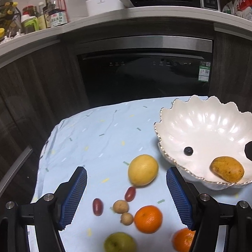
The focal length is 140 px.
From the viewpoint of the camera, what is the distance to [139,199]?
0.241 metres

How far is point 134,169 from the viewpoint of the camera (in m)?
0.245

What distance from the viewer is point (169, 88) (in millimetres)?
577

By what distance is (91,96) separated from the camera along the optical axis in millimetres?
738

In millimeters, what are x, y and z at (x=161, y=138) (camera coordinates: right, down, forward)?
(74, 25, 291)

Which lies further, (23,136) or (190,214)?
(23,136)

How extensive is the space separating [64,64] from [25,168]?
490mm

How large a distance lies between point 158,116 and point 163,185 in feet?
0.732

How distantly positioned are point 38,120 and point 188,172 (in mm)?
556

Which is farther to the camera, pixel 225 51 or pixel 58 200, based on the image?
pixel 225 51

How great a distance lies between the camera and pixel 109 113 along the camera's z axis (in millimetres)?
464

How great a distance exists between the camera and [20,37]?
1.054 feet

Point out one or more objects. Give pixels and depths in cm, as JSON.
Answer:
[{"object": "pale blue speckled tablecloth", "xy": [93, 136], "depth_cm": 38.7}, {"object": "green apple", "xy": [120, 246], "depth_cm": 14.5}, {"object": "lemon", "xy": [143, 170], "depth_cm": 24.1}]

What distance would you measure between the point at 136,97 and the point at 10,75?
1.769ft

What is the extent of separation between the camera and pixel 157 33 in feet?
1.459

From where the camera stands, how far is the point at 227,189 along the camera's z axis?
216 millimetres

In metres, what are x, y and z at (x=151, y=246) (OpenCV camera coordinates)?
(0.041, 0.190, 0.166)

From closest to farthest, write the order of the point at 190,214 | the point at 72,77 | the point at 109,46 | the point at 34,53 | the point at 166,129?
1. the point at 190,214
2. the point at 166,129
3. the point at 34,53
4. the point at 109,46
5. the point at 72,77
